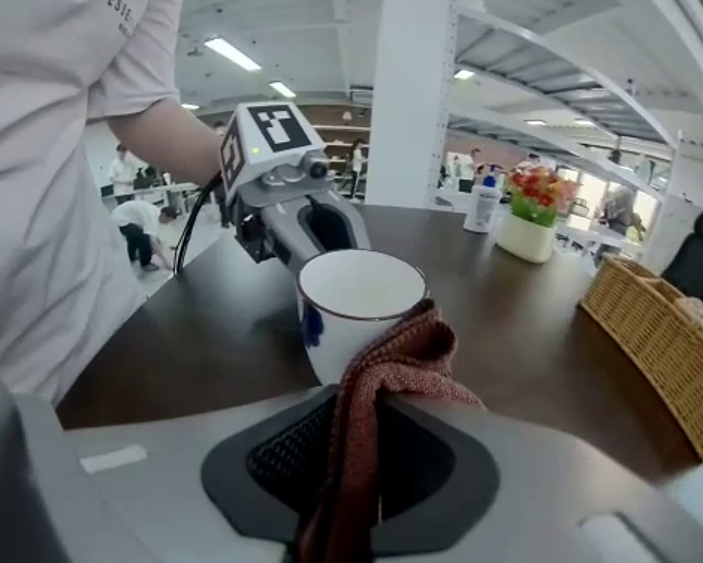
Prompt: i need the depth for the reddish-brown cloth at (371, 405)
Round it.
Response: Estimated at 9 cm.

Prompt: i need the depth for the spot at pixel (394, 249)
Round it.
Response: Estimated at 40 cm.

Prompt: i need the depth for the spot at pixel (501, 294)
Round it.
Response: Estimated at 29 cm.

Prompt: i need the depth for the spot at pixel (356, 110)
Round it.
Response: Estimated at 427 cm.

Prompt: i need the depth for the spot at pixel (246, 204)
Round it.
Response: Estimated at 18 cm.

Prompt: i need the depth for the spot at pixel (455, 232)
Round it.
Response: Estimated at 51 cm.

